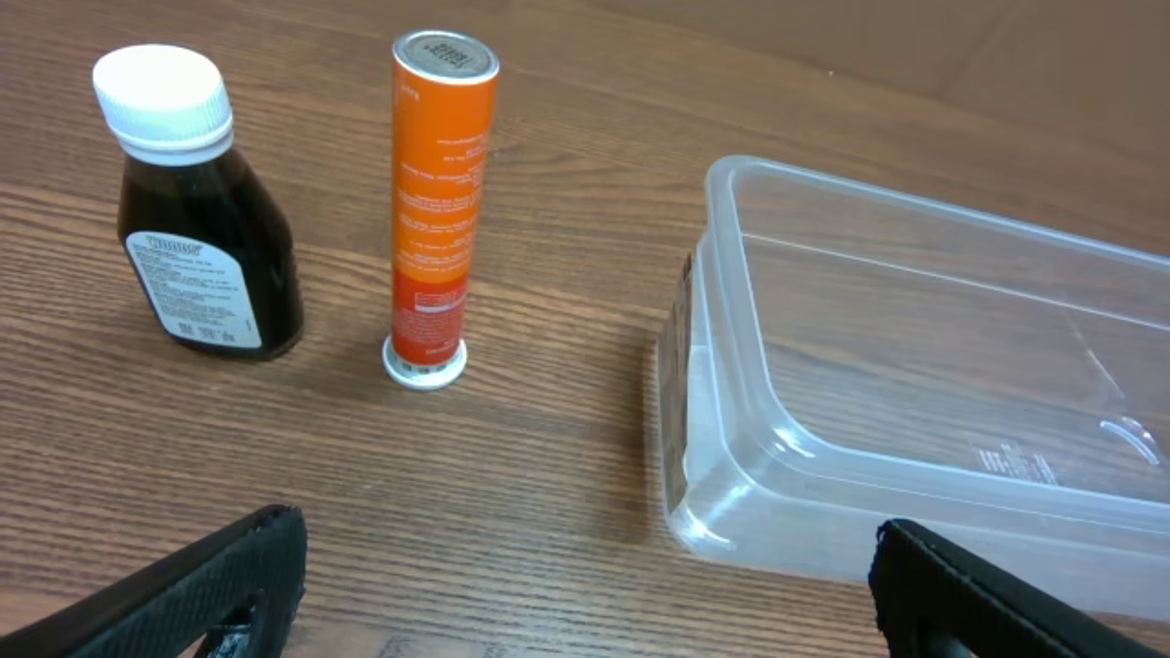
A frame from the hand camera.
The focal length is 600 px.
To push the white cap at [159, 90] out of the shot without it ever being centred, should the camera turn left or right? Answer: right
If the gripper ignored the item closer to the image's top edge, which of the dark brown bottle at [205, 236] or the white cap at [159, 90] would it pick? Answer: the dark brown bottle
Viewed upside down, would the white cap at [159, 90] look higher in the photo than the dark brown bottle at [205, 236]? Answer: no
